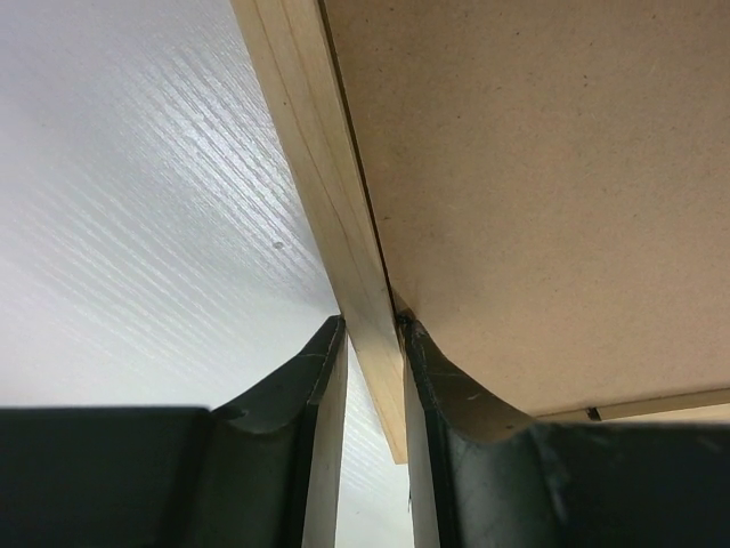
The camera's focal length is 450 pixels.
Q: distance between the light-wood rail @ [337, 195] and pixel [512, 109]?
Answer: Straight-line distance, the light-wood rail @ [337, 195] to pixel [512, 109]: 4.7 cm.
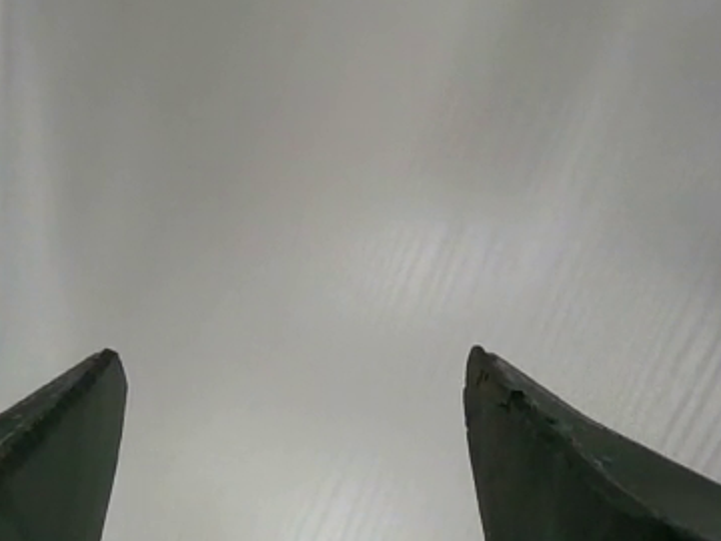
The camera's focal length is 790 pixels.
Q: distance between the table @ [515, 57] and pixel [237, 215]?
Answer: Straight-line distance, the table @ [515, 57] to pixel [237, 215]: 14.3 cm.
